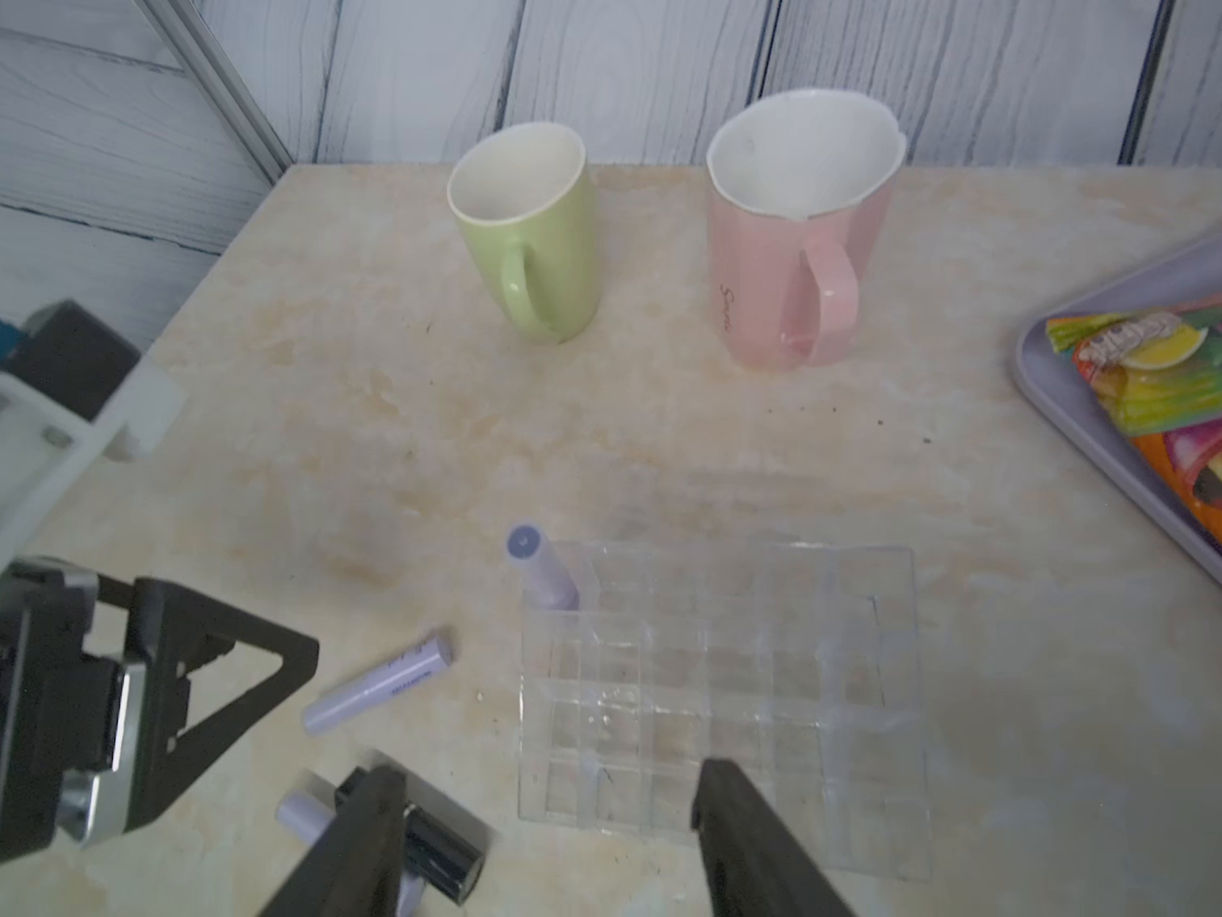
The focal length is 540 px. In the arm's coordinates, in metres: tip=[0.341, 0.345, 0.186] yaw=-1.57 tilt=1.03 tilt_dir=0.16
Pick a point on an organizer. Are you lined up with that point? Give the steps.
Organizer: pixel (720, 676)
Where the gripper would land if lowered vertically: (651, 802)
Error right in the picture ≈ 0.035 m
Error up in the picture ≈ 0.047 m
Picture right, in the arm's axes = (cos(yaw), sin(yaw)) = (cos(-1.57), sin(-1.57)) = (0.001, -1.000)
Picture up, in the arm's axes = (-sin(yaw), cos(yaw)) = (1.000, 0.001)
Move = error right × picture right + error up × picture up = 0.035 × (0.001, -1.000) + 0.047 × (1.000, 0.001) = (0.047, -0.035) m
New position = tip + move = (0.341, 0.345) + (0.047, -0.035) = (0.388, 0.310) m
Length of the move = √(0.047² + (-0.035)²) = 0.059 m
Lined up (within 0.02 m)? 0.059 ≥ 0.02, so no
